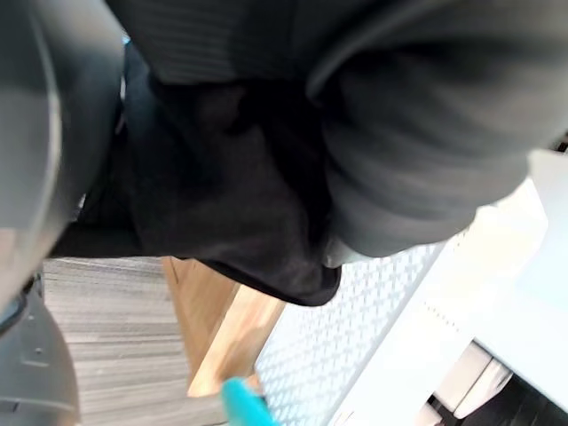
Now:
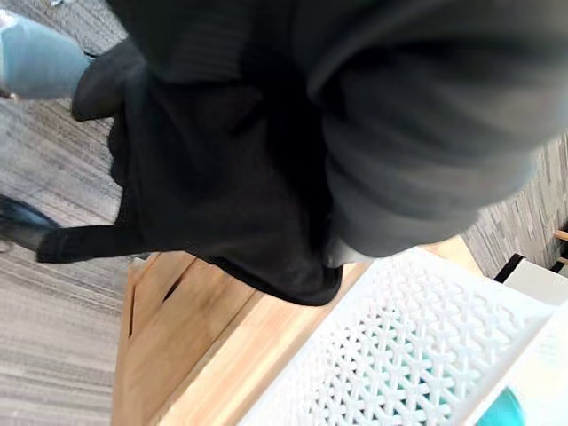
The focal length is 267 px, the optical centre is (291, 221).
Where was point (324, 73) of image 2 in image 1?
on the gripper
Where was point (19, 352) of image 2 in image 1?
[88, 322]
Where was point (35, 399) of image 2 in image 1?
[112, 357]
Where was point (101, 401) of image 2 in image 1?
[167, 347]
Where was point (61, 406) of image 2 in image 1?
[135, 357]
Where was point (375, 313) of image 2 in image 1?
hidden
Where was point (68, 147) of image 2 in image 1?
hidden
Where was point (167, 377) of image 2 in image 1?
[217, 297]
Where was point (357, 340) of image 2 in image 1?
hidden
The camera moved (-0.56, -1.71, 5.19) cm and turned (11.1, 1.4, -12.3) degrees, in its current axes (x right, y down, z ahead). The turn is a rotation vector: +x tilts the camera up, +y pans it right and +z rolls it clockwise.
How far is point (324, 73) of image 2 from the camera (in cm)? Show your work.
Match in image 1: it moves with the camera, so can't triangulate
Depth by eye ≈ 6.5 cm
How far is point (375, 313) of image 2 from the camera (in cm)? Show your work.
Match in image 1: hidden, so can't triangulate
Depth by eye ≈ 24.8 cm
